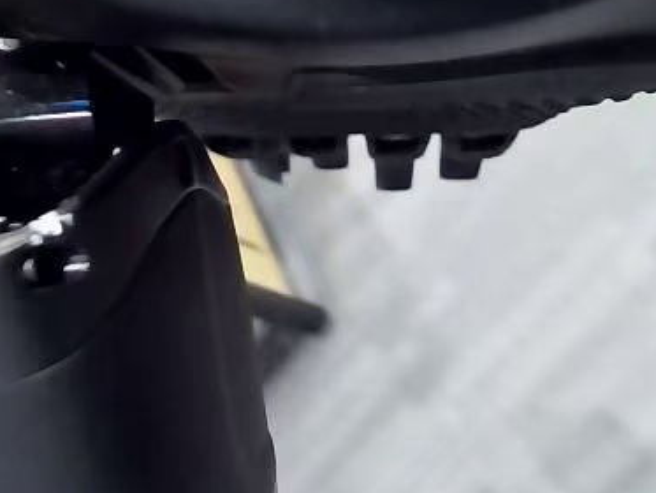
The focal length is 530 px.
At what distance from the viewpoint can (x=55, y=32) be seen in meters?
0.053

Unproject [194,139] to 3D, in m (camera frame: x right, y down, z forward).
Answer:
(-0.017, -0.013, 0.065)

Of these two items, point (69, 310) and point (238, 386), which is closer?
point (69, 310)

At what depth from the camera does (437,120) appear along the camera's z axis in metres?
0.078

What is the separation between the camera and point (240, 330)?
0.238ft

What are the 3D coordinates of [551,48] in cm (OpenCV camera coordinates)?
(2.5, -2.2, 5.8)

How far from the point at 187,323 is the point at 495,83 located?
4.8 centimetres

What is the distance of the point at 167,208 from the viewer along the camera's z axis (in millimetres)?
61

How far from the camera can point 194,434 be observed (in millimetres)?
65

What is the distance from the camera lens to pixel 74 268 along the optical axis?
0.050 meters

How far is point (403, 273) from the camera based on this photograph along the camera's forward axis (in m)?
0.790

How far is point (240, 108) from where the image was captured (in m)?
0.072

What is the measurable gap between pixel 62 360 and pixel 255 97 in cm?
3.9

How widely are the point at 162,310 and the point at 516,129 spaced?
60mm

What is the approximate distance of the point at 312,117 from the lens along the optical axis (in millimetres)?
75

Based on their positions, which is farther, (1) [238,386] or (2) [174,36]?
(1) [238,386]

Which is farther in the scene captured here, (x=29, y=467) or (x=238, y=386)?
(x=238, y=386)

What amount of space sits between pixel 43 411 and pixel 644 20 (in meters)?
0.074

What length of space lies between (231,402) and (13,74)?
47mm

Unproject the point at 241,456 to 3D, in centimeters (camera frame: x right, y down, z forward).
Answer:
(-1.2, 2.8, 7.4)

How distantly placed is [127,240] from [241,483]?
0.126 feet
